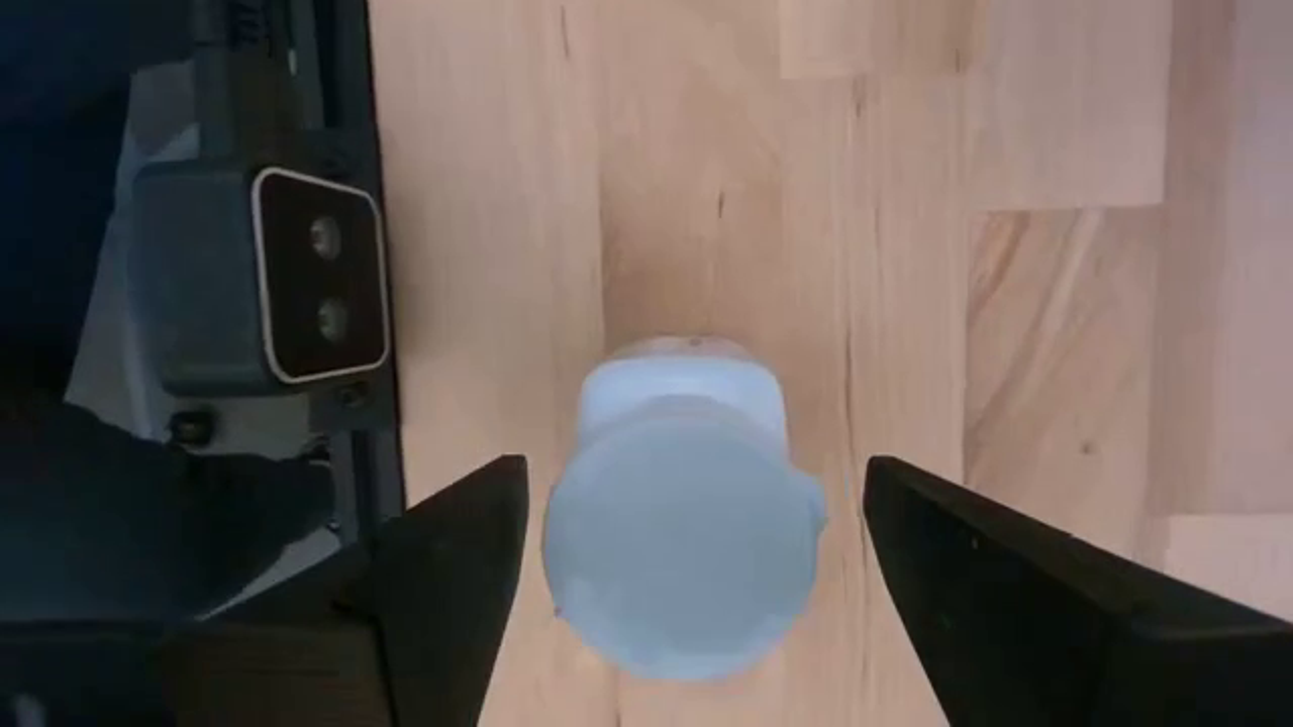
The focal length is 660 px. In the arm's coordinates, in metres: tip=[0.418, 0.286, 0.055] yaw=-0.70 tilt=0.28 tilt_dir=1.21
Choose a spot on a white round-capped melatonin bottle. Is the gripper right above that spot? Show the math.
White round-capped melatonin bottle: pixel (679, 530)
Going straight down, the gripper lands at: (705, 478)
Error right in the image ≈ -0.004 m
Error up in the image ≈ -0.002 m
Image right, in the arm's axes = (cos(yaw), sin(yaw)) = (cos(-0.70), sin(-0.70)) = (0.765, -0.644)
Image up, in the arm's axes = (-sin(yaw), cos(yaw)) = (0.644, 0.765)
Move = error right × image right + error up × image up = -0.004 × (0.765, -0.644) + (-0.002) × (0.644, 0.765) = (-0.004, 0.001) m
New position = tip + move = (0.418, 0.286) + (-0.004, 0.001) = (0.414, 0.287) m
Length of the move = √((-0.004)² + 0.001²) = 0.004 m
Lined up (within 0.02 m)? 0.004 < 0.02, so yes
